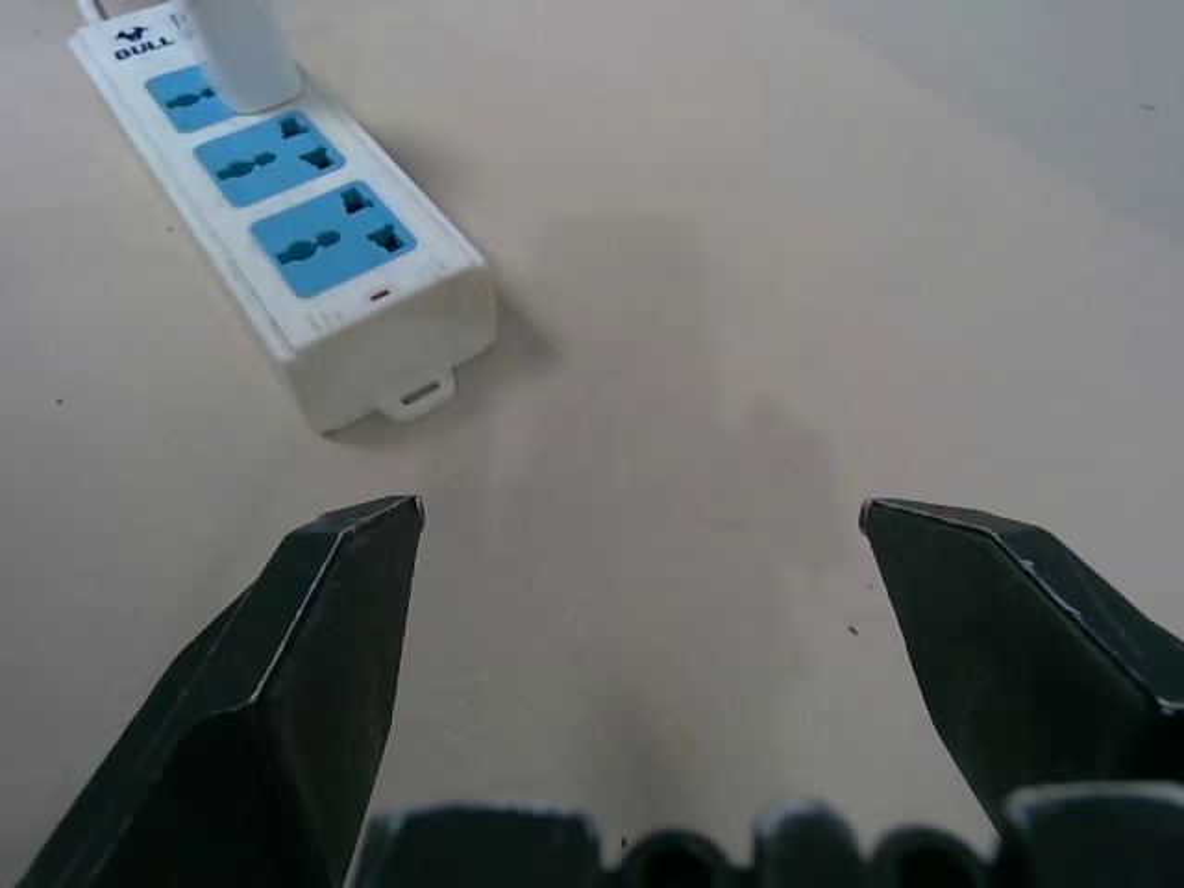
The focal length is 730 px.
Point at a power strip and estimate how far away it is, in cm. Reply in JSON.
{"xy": [359, 287], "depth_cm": 18.3}
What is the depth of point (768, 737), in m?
0.149
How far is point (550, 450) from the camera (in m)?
0.199
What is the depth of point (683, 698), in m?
0.155
